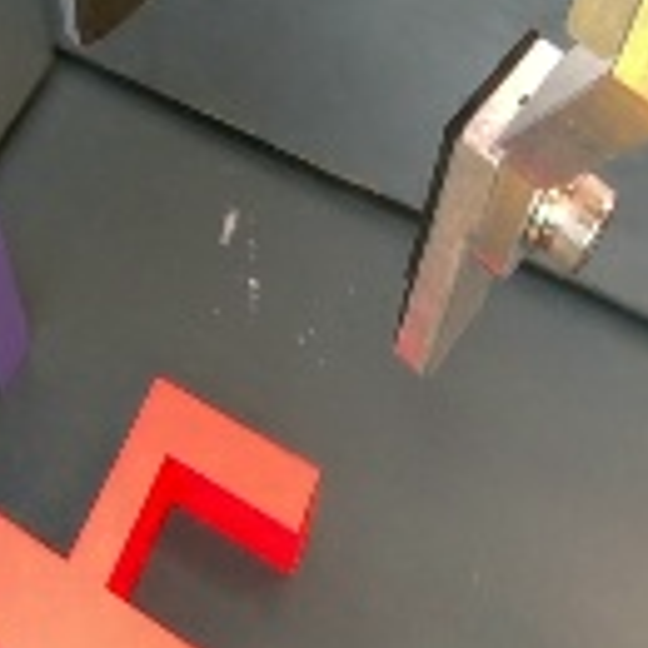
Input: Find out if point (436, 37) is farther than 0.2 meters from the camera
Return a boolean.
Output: true
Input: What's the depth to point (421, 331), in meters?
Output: 0.142
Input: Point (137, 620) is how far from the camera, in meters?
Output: 0.252
